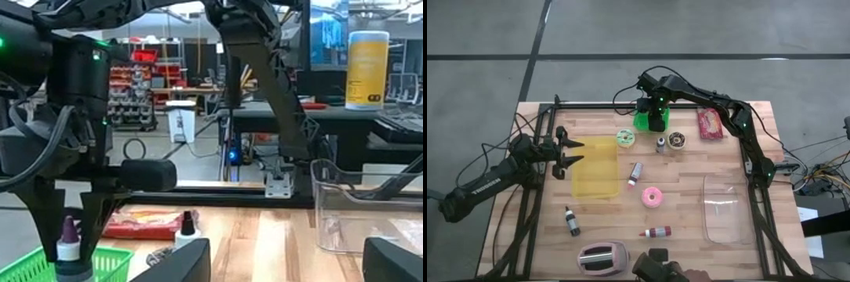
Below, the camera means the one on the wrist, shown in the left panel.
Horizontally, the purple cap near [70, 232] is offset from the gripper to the left.
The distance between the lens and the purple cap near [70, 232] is 14.9in.
